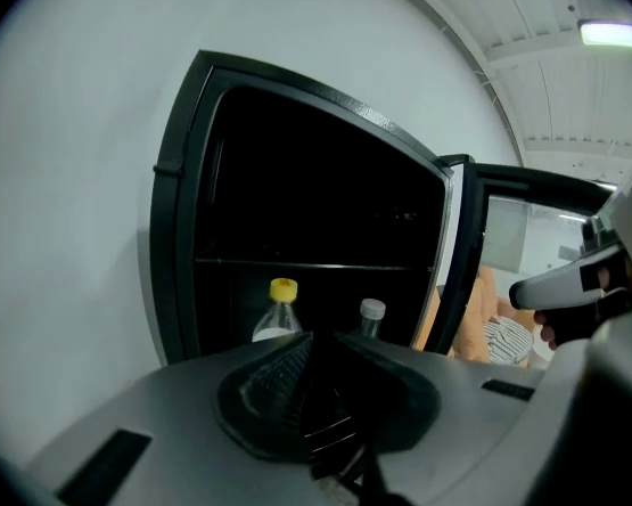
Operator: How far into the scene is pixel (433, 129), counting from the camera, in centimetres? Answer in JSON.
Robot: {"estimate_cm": 59.7}
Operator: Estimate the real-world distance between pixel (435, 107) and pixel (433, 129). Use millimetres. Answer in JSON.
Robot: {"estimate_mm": 148}
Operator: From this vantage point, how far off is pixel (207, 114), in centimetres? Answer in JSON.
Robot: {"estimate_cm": 9.6}
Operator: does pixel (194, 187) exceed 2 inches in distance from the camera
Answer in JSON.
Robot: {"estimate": true}
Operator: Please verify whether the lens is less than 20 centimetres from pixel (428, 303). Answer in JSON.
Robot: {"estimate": false}
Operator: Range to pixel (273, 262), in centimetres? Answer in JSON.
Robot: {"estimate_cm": 14.1}
